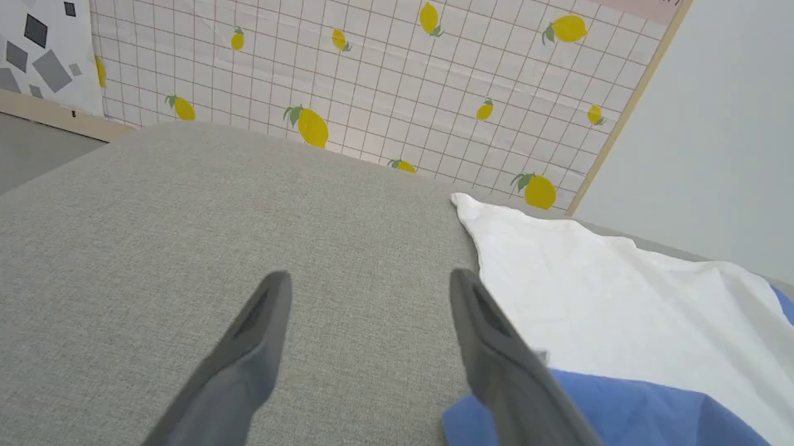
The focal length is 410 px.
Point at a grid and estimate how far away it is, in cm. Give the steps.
Pixel: (398, 92)
Endpoints: (92, 5), (623, 109)
Size in the image = √((623 − 92)² + (109 − 5)²) = 541 px
Real size ≈ 125.9 cm
Distance = focal length × real size / size in the image = 410 × 125.9 / 541 = 95.4 cm
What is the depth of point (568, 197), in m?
1.02
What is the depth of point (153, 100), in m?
1.06
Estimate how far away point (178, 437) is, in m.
0.07
